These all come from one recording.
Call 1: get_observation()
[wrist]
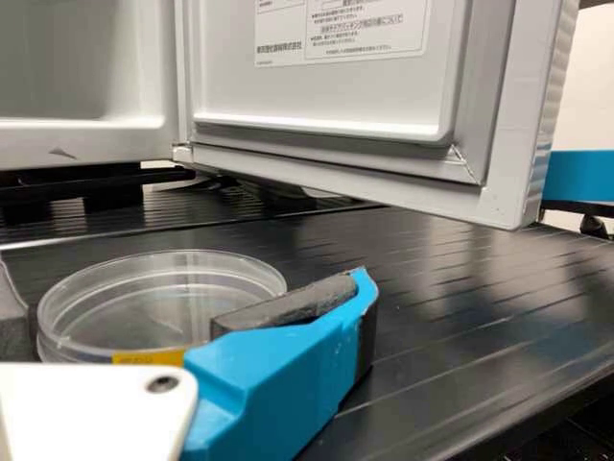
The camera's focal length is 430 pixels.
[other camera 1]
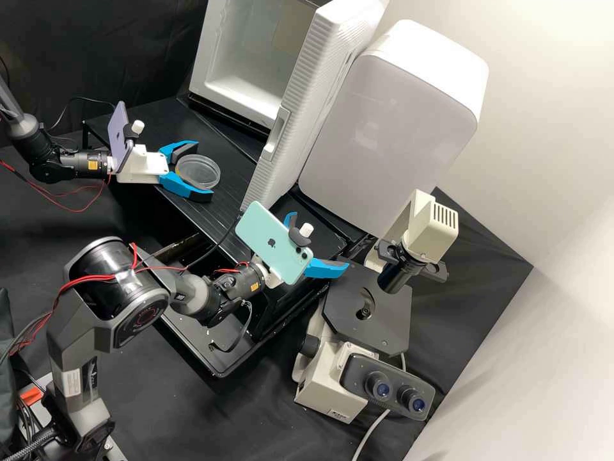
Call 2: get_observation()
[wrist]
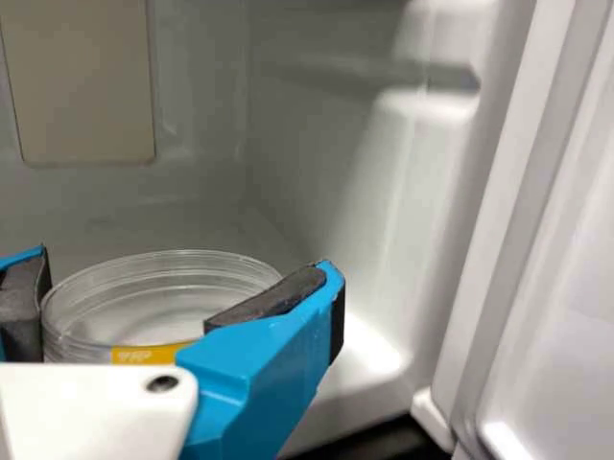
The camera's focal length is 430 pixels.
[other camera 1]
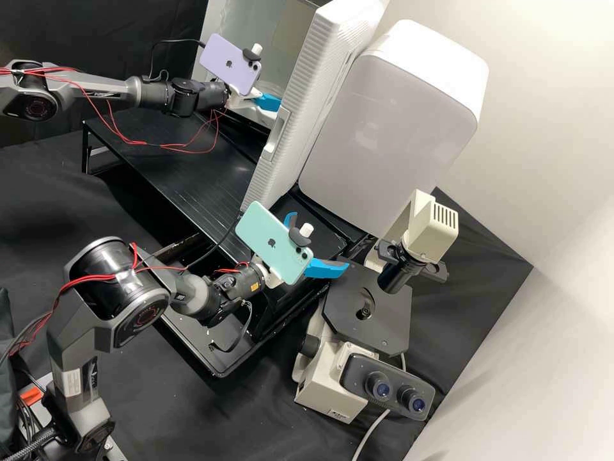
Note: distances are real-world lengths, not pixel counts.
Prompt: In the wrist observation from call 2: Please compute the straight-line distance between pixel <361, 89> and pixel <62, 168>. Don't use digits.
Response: twenty-nine centimetres

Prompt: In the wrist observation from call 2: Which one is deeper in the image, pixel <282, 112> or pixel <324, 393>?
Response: pixel <282, 112>

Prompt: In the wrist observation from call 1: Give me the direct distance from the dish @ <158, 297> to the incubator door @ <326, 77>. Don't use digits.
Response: eighteen centimetres

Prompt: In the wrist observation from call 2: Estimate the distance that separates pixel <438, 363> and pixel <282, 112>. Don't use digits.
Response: twenty-three centimetres

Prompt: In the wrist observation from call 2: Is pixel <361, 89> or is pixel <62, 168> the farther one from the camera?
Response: pixel <62, 168>

